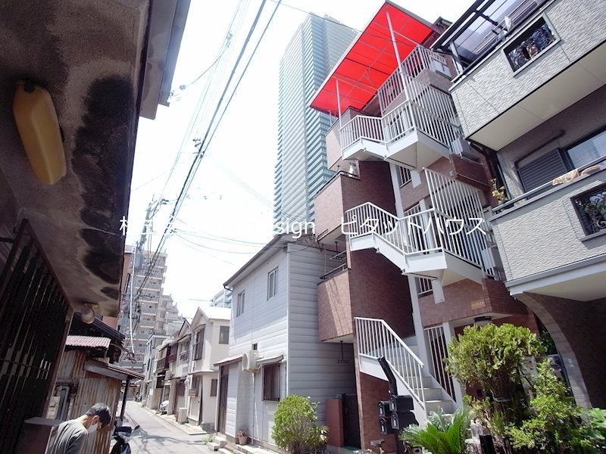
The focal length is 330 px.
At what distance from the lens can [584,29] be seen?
5422 millimetres

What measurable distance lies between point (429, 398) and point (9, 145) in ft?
26.0

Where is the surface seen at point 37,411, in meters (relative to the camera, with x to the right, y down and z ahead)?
(-2.50, 1.74, 3.12)

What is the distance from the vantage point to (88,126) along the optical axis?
1727 millimetres

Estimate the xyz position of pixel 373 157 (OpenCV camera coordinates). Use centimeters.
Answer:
(248, -242, 1155)

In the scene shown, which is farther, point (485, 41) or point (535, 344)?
point (485, 41)

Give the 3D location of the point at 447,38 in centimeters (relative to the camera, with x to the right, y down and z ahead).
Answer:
(366, -480, 839)

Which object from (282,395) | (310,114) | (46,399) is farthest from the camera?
(310,114)

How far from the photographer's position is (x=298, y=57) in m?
32.3

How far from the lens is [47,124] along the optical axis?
1.61 metres

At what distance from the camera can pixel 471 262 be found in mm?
7324

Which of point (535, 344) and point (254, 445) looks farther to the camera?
point (254, 445)

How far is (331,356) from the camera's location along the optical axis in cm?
1062

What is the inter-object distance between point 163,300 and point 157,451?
62230 millimetres

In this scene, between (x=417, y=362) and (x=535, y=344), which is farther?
(x=417, y=362)

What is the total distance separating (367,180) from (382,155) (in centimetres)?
161

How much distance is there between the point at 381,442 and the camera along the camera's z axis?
23.0 ft

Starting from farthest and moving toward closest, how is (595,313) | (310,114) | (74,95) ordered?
(310,114), (595,313), (74,95)

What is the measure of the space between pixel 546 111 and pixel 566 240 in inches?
107

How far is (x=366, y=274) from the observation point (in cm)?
992

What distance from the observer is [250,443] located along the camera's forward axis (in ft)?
37.8

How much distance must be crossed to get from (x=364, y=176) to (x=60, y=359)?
976cm

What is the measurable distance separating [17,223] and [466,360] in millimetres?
5873
